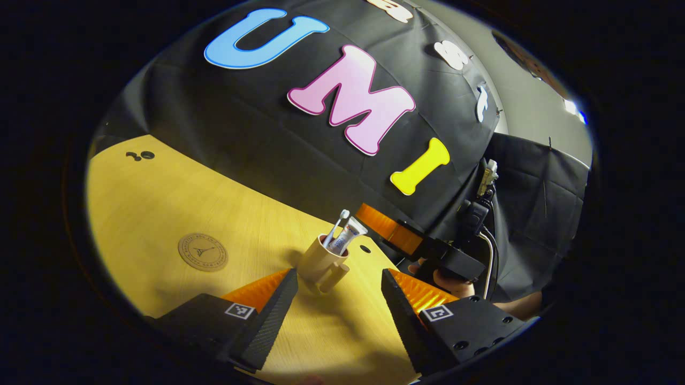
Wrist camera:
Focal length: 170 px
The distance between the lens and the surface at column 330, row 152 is 52.7cm.
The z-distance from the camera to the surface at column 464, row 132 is 65.5cm.
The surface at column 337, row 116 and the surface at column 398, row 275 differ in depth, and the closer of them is the surface at column 398, row 275.
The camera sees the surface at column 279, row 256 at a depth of 34.6cm.
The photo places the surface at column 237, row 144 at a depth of 41.4cm.
